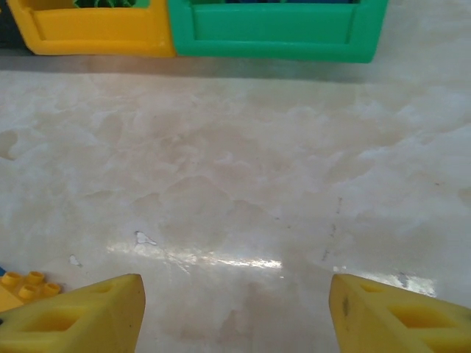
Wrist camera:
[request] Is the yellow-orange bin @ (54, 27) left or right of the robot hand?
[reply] left
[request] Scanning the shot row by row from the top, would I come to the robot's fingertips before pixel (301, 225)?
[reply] no
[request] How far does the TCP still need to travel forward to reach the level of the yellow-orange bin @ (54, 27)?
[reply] 16.0 centimeters
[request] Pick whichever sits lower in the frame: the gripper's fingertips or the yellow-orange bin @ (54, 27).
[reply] the gripper's fingertips
